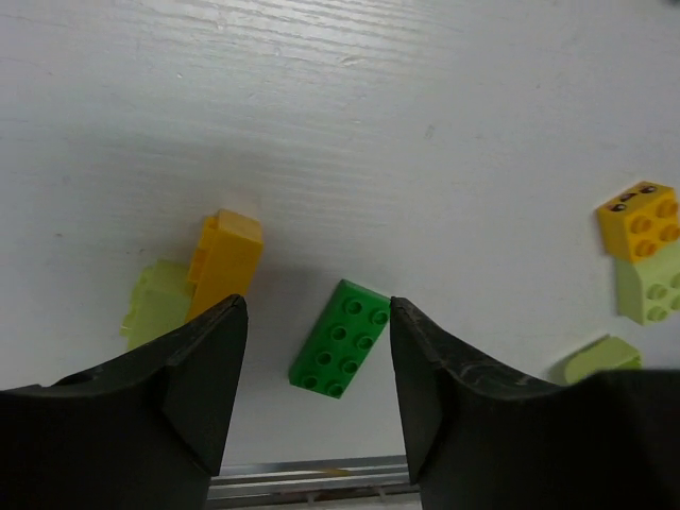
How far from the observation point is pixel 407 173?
0.20 m

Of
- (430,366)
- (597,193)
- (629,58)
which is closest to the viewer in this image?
(430,366)

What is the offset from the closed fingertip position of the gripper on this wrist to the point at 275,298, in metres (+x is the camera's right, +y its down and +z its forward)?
(-0.023, 0.003, 0.063)

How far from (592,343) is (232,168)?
9.95 inches

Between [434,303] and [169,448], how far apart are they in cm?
17.8

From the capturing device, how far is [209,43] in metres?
0.16

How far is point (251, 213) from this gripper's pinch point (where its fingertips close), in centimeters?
6.6

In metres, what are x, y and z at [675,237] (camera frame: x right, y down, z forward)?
(0.189, -0.012, 0.227)

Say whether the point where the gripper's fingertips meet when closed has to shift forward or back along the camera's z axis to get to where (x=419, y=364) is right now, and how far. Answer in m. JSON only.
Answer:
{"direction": "back", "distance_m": 0.051}

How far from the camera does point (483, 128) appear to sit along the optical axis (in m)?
0.20

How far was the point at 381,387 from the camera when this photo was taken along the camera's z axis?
0.25 m

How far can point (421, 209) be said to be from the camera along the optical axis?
211 millimetres

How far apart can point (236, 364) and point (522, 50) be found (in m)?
0.18

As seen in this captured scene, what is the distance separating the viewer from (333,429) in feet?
0.84

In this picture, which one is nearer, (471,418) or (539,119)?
(471,418)

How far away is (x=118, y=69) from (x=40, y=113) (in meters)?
0.04

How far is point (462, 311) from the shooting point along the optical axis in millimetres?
241

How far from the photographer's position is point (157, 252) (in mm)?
191

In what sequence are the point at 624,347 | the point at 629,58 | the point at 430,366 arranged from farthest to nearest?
the point at 624,347
the point at 629,58
the point at 430,366

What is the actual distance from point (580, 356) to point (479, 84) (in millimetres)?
185

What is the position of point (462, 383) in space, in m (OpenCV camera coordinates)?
(0.023, 0.022, 0.072)

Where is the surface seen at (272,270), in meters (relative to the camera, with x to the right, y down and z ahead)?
(-0.029, 0.006, 0.206)

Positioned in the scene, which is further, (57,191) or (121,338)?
(121,338)

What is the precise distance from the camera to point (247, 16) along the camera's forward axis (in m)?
0.16

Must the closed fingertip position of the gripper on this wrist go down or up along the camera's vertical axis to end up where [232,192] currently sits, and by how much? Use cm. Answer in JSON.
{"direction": "up", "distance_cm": 4.7}

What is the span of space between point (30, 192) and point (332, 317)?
144mm
